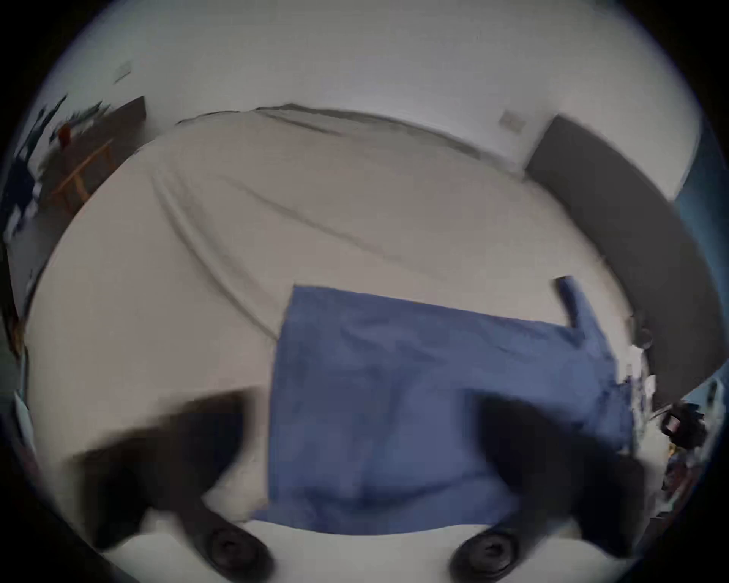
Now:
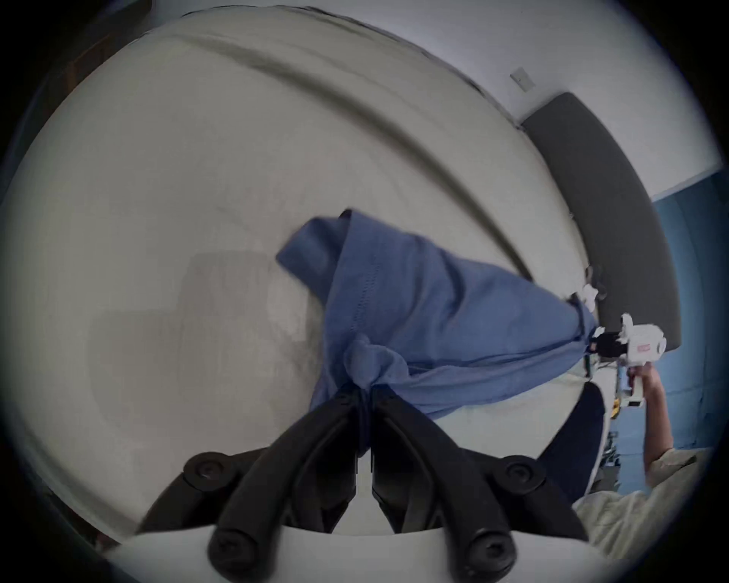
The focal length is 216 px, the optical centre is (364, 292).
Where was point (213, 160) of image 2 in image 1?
[206, 359]
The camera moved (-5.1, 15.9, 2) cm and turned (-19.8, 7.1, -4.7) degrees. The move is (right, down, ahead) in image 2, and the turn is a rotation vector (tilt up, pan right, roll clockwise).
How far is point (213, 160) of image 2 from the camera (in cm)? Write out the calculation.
Same point in image 1: (206, 359)
Lens distortion: too large to triangulate
Depth by eye ≈ 19.3 cm
